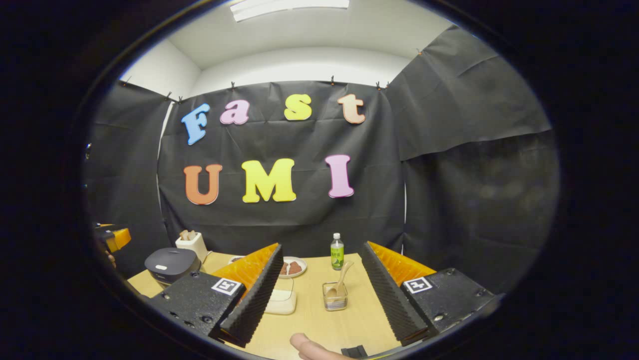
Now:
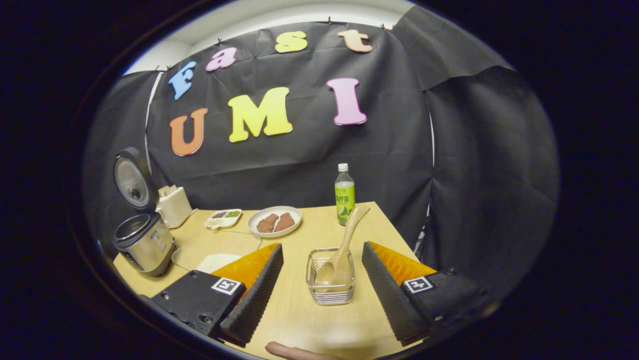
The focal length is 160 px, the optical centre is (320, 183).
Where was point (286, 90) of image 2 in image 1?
[292, 162]
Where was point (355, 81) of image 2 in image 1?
[347, 157]
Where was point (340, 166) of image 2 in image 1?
[335, 235]
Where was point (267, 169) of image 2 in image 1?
[274, 227]
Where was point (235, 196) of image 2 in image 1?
[246, 245]
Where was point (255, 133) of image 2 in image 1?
[266, 198]
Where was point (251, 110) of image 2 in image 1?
[262, 177]
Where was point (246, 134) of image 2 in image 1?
[258, 198]
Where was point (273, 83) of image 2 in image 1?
[281, 153]
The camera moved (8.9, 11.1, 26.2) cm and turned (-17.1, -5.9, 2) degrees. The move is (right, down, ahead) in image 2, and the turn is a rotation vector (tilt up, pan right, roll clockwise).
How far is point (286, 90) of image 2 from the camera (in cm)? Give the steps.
Same point in image 1: (292, 162)
Lens distortion: too large to triangulate
Depth by eye ≈ 72.4 cm
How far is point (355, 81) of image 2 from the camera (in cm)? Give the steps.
Same point in image 1: (347, 157)
Lens distortion: too large to triangulate
Depth by eye ≈ 67.5 cm
